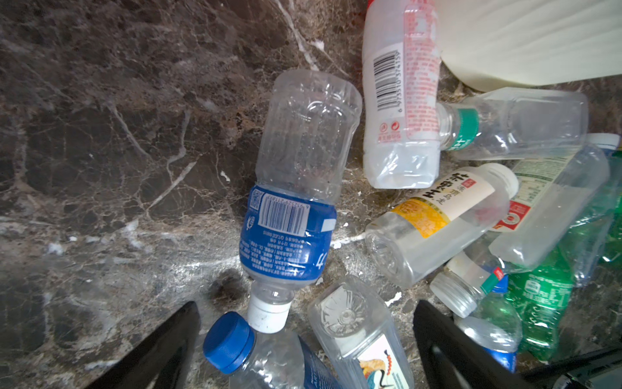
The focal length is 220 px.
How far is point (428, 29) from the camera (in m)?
0.15
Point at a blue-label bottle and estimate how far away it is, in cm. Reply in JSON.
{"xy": [289, 232], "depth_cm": 12.7}
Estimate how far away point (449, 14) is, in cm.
18.4
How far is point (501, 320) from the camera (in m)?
0.24
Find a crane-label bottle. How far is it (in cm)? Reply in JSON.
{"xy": [356, 333], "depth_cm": 16.2}
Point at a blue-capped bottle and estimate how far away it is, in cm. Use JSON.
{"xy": [228, 342], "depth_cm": 14.4}
